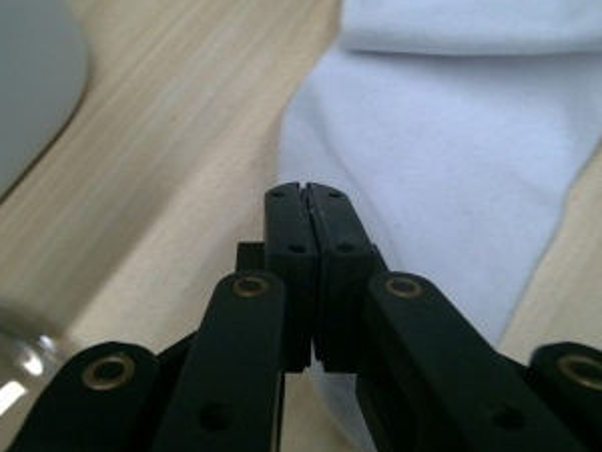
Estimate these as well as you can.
Operator: Determine the distance from point <33, 149> to the sock at <450, 151>. Reply in plain English.
Robot: From point <33, 149> to the sock at <450, 151> it is 4.9 inches.
Operator: Tell me the distance from the camera to point <424, 223>. Reply in plain English.
Robot: Point <424, 223> lies at roughly 4.9 inches from the camera.
Operator: What distance is the sock at <450, 151> from the camera at? Reply in plain English.
Robot: Looking through the camera, the sock at <450, 151> is about 5.1 inches away.
Operator: Where along the depth axis is point <17, 57>, counting from the camera? Reply in plain English.
Robot: The z-distance from the camera to point <17, 57> is 4.1 inches.
